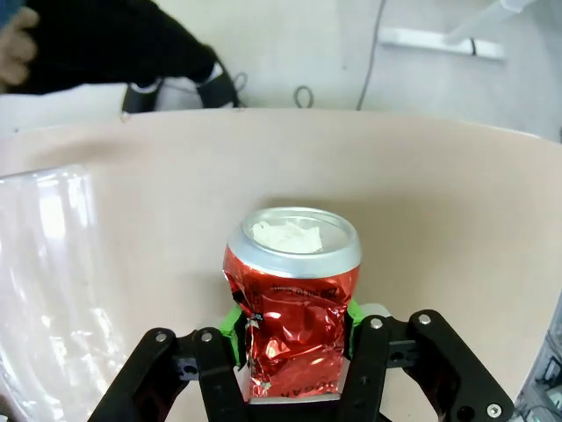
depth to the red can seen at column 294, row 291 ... 11 centimetres
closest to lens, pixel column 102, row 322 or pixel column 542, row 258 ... Pixel column 542, row 258
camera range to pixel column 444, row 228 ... 14 centimetres
